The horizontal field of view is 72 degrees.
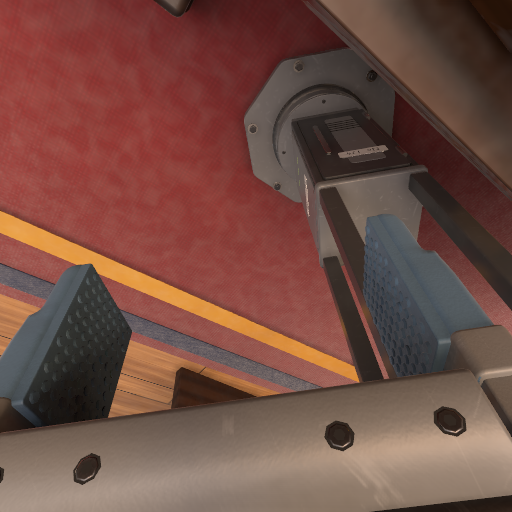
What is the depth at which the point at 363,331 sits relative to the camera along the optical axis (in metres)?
0.481

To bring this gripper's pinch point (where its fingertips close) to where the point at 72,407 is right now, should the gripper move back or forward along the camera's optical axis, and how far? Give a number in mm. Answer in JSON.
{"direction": "back", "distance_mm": 33}

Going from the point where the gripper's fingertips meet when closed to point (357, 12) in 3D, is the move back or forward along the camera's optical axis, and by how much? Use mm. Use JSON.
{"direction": "forward", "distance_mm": 65}

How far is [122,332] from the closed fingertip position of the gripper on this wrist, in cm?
5.0

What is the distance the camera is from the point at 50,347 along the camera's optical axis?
0.308 ft

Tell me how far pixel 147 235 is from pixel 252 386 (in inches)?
38.28

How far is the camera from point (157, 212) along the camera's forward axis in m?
1.042

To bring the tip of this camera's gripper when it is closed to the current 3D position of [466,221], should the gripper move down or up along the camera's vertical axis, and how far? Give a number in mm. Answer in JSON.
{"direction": "up", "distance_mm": 50}

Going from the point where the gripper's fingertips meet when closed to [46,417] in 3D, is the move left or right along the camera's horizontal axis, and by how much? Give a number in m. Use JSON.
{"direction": "left", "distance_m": 0.046}

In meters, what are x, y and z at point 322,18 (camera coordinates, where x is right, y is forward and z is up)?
(0.047, 0.245, 0.166)

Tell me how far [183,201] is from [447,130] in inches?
33.60

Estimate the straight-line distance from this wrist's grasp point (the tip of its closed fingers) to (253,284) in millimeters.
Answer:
1117

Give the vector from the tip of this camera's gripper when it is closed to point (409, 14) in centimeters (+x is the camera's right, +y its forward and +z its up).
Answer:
(9.4, 6.7, 14.5)

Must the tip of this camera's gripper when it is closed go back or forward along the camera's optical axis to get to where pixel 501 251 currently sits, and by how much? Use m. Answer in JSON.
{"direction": "forward", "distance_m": 0.237}

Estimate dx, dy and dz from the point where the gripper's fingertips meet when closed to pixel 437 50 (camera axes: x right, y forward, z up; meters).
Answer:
(0.116, 0.079, 0.132)

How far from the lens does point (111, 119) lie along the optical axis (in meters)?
0.871

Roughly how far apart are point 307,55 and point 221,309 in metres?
0.862

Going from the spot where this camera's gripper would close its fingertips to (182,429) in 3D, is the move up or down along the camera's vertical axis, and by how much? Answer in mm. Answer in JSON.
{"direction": "down", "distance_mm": 22}

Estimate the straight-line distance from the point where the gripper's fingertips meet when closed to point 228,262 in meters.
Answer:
1.048

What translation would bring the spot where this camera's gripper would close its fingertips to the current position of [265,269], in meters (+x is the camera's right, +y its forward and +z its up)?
(0.040, 1.073, -0.038)
